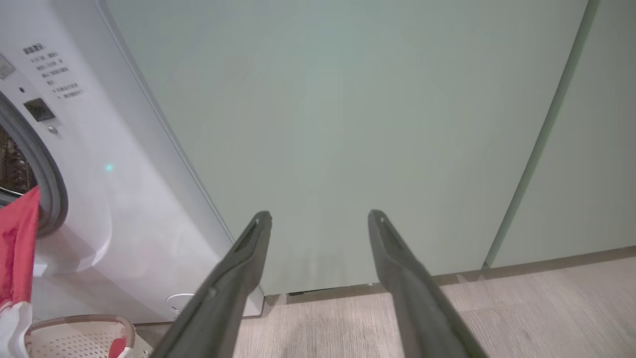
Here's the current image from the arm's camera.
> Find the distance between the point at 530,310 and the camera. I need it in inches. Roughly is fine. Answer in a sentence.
The point at 530,310 lies at roughly 19 inches from the camera.
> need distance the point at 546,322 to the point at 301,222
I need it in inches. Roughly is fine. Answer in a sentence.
Between the point at 546,322 and the point at 301,222, the distance is 20 inches.
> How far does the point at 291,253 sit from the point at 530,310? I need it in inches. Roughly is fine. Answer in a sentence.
As the crow flies, the point at 530,310 to the point at 291,253 is 19 inches.
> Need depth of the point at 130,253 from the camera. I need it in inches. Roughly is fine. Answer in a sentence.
The distance from the camera to the point at 130,253 is 15 inches.
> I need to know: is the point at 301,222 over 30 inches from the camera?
nope
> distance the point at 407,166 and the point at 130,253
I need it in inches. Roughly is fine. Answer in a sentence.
The estimated distance from the point at 130,253 to the point at 407,166 is 17 inches.
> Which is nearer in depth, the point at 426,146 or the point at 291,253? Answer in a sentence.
Weighing the point at 426,146 against the point at 291,253 for camera distance, the nearer is the point at 426,146.
